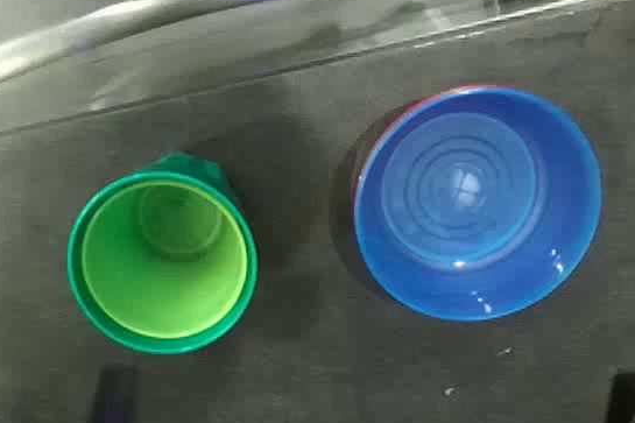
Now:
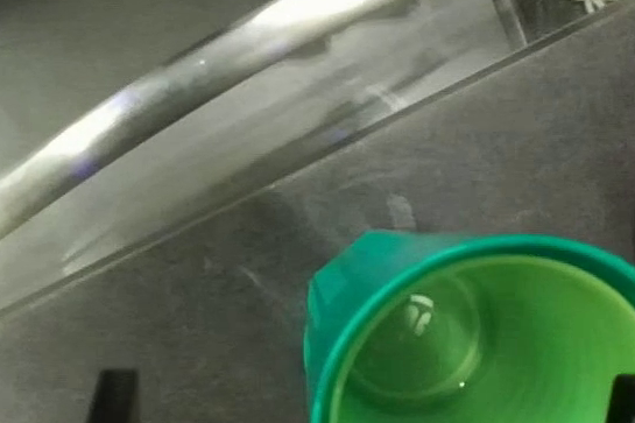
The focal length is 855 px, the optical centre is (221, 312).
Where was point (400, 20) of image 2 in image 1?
out of view
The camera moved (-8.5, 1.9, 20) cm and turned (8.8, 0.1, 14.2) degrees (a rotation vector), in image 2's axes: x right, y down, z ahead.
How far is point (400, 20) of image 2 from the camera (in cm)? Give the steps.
Same point in image 1: out of view, so can't triangulate
Depth by eye: about 108.2 cm
